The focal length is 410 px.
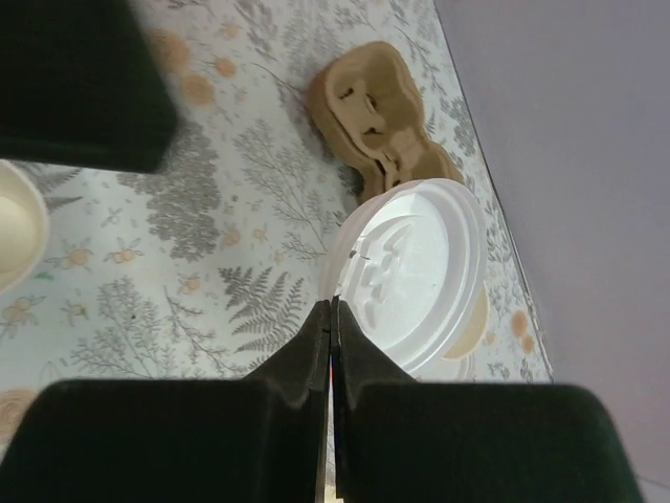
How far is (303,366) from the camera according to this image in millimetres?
86

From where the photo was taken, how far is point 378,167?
40.8 centimetres

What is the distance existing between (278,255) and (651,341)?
50.1cm

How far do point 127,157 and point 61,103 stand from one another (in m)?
0.014

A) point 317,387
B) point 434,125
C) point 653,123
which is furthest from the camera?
point 434,125

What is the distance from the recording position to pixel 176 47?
0.376 metres

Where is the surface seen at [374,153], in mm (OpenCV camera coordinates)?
(37, -99, 397)

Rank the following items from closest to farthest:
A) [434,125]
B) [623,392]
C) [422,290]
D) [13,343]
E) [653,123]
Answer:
[422,290] → [13,343] → [653,123] → [434,125] → [623,392]

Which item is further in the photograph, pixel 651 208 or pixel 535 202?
pixel 535 202

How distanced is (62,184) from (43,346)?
12.9cm

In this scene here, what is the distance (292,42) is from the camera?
1.433ft

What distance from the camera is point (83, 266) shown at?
1.103ft

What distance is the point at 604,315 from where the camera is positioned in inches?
22.57

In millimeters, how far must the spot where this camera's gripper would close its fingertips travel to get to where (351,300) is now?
9

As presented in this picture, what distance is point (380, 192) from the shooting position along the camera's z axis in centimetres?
40.7

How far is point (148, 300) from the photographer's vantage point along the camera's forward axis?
0.361 m

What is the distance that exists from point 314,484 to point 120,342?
1.102 feet

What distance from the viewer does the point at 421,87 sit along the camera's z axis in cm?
53.0

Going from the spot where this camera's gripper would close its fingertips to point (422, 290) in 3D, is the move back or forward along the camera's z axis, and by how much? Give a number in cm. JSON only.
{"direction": "forward", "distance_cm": 3.1}

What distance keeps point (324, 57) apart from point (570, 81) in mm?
292

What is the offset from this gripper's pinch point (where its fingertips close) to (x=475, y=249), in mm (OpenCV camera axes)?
(66, -22, 40)

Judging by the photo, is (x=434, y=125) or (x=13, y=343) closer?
(x=13, y=343)

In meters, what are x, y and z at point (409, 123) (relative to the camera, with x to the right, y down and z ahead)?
(0.078, -0.139, 0.431)

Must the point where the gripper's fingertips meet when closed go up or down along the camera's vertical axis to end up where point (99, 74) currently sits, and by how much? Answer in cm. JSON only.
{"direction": "up", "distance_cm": 4.5}

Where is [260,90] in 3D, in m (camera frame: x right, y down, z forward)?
(-0.077, -0.168, 0.417)

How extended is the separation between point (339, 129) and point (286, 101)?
8.5cm

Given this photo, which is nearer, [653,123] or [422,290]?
[422,290]
